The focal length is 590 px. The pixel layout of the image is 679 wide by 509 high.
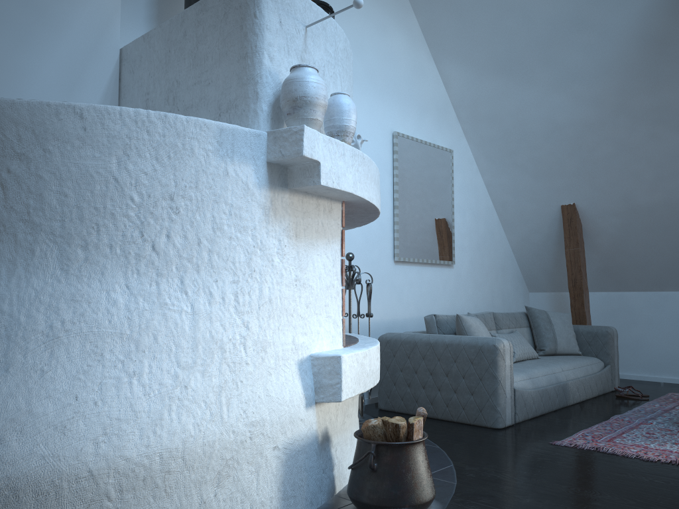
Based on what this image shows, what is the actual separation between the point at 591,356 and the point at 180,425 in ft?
15.6

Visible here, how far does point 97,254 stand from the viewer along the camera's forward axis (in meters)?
2.06

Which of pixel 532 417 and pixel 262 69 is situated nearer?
pixel 262 69

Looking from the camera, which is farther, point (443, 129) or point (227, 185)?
point (443, 129)

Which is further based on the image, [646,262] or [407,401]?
[646,262]

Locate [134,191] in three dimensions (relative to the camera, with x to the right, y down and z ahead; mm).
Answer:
(-738, -228, 2122)

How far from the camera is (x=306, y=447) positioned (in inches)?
97.5

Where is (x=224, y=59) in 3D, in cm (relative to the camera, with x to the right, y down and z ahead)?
(-51, -87, 262)

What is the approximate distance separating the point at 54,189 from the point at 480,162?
5123mm

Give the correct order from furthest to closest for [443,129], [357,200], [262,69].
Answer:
[443,129] > [357,200] > [262,69]

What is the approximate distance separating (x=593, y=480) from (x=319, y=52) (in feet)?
8.13

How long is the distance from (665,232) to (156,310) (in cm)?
537

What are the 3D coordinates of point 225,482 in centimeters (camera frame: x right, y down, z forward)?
(-41, 82, 210)

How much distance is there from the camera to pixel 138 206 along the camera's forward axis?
83.7 inches

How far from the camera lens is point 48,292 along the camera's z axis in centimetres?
196

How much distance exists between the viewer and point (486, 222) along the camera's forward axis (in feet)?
21.5

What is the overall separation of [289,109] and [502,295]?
4891 millimetres

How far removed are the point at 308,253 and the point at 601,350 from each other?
4.10 metres

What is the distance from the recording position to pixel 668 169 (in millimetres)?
5377

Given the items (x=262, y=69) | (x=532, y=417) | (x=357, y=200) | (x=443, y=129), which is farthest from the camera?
(x=443, y=129)

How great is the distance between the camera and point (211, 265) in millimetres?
2244

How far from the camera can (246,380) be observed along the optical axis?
224cm

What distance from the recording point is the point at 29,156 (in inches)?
79.8
